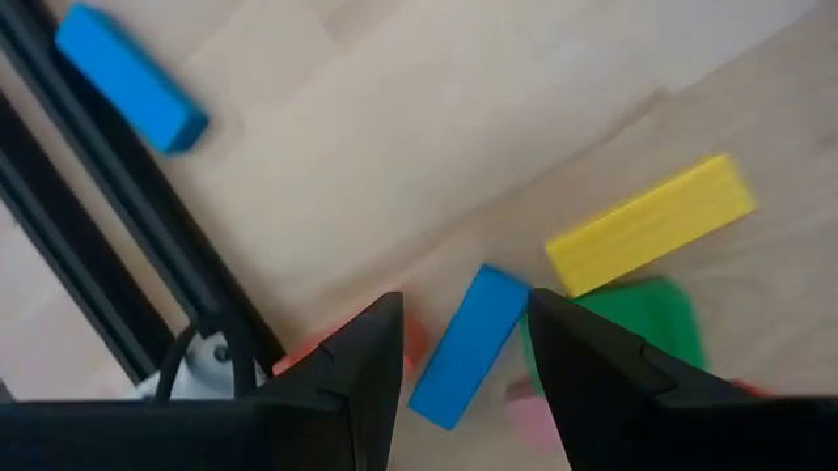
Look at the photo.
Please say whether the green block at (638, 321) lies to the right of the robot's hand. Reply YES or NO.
YES
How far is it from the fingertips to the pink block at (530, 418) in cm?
11.8 cm
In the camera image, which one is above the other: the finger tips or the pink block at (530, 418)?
The finger tips
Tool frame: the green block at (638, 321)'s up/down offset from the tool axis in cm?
Down 3.0 cm
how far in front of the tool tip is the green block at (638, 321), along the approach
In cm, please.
4.7 cm
